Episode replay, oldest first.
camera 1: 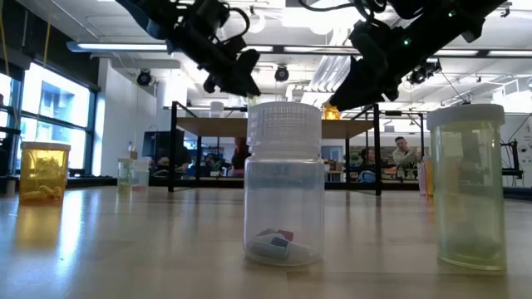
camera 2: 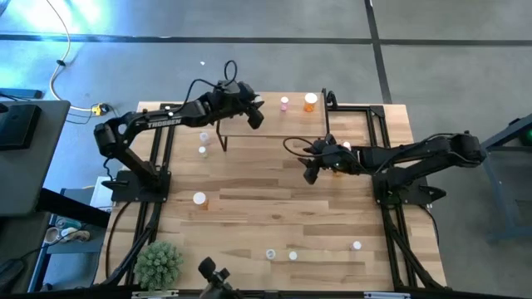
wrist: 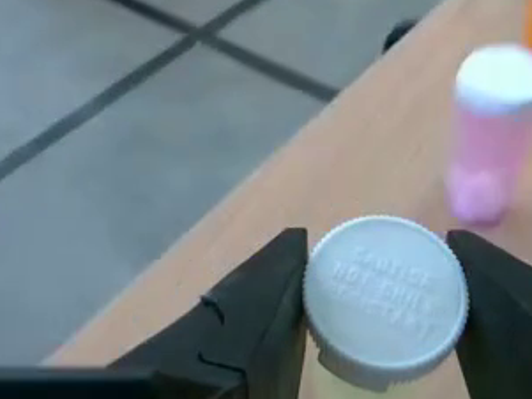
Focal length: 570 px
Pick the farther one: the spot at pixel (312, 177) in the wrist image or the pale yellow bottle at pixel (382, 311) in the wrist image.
the spot at pixel (312, 177) in the wrist image
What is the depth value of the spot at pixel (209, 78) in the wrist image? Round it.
roughly 181cm
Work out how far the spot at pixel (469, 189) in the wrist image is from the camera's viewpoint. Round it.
roughly 19cm
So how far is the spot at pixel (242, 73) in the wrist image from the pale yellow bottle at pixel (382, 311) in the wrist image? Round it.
roughly 176cm
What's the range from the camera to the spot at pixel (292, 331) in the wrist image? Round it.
roughly 8cm
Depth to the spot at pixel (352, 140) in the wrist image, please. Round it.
roughly 23cm
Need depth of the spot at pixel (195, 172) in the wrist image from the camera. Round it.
roughly 154cm
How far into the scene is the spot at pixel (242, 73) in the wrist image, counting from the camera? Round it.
roughly 180cm
